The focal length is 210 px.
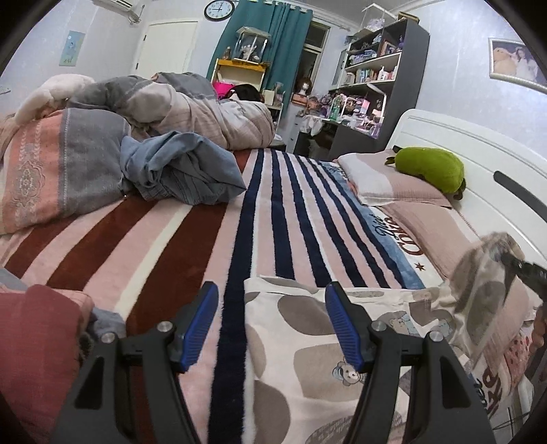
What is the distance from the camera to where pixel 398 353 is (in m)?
0.057

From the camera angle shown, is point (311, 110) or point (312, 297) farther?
point (311, 110)

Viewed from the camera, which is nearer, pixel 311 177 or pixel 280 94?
pixel 311 177

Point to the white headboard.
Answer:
(479, 161)

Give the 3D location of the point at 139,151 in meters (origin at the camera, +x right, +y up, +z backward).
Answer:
(-0.267, 0.160, -0.339)

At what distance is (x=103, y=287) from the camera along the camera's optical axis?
0.194 meters

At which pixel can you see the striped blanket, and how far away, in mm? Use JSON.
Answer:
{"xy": [191, 239], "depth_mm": 335}

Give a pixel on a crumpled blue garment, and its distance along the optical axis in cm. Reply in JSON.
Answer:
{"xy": [178, 167], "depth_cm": 39.2}

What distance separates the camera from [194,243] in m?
0.330

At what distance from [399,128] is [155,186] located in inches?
61.09

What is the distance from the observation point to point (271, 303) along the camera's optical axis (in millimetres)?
240

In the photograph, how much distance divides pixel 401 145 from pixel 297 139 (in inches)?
58.55

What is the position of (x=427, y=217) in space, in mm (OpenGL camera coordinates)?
(541, 47, -580)

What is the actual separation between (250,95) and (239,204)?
63.77 inches

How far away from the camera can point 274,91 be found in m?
2.207

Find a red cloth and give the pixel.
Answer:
[34, 342]

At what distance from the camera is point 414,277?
1.336ft

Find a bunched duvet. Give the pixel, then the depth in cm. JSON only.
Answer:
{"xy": [144, 102], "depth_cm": 39.9}

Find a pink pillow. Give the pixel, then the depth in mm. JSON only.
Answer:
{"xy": [393, 178], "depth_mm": 764}

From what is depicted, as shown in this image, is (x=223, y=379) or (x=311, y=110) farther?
(x=311, y=110)

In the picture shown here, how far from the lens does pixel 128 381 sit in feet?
0.167

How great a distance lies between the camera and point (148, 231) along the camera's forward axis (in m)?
0.314

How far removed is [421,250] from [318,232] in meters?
0.359
